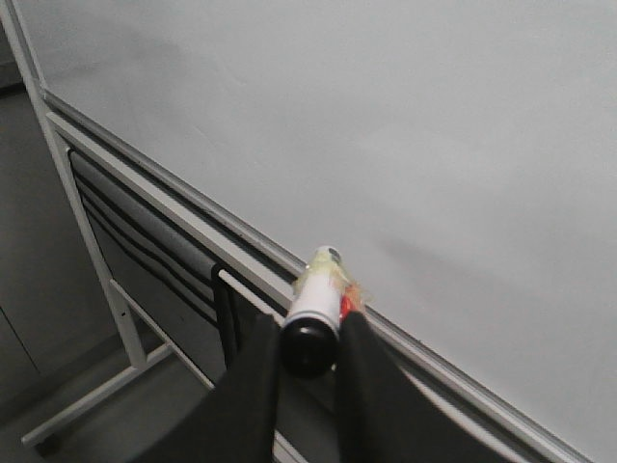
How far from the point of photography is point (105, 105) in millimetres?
554

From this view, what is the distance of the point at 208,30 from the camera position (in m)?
0.35

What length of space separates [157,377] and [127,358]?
3.76 inches

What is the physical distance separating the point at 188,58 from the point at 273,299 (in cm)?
24.6

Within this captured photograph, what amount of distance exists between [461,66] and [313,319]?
0.541 feet

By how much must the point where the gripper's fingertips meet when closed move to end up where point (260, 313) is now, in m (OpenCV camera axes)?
(-0.058, 0.070, 0.410)

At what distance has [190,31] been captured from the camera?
1.211 ft

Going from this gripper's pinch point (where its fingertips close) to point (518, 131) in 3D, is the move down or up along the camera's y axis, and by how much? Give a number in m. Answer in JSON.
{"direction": "up", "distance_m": 0.073}

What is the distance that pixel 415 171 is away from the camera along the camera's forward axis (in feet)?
0.89

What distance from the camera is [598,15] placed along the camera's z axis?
17.8 cm

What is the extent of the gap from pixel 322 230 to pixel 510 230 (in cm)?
14.9

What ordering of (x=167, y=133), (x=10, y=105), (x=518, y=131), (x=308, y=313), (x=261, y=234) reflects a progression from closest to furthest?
(x=308, y=313), (x=518, y=131), (x=261, y=234), (x=167, y=133), (x=10, y=105)

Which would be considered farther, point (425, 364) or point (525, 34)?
point (425, 364)

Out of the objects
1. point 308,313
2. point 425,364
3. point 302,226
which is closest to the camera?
point 308,313

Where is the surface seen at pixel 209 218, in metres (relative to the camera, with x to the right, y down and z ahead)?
(-0.111, -0.003, 0.510)

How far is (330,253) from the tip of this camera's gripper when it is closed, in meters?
0.06

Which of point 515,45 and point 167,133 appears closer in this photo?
point 515,45

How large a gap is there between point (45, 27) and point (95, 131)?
133 mm

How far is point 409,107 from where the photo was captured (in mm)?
256

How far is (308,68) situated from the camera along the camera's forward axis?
29.7 centimetres

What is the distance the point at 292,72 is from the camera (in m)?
0.31

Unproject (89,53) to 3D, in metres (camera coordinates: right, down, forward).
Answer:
(-0.244, -0.183, 0.521)

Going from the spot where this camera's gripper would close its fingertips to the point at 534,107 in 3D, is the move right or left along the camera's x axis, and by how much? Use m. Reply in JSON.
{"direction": "right", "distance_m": 0.097}

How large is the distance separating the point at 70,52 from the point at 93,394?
89.5 cm

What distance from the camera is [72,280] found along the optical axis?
1.06 m

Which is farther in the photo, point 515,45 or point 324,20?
point 324,20

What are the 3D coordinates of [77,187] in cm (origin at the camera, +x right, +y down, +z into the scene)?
(-39.6, -5.7, 80.1)
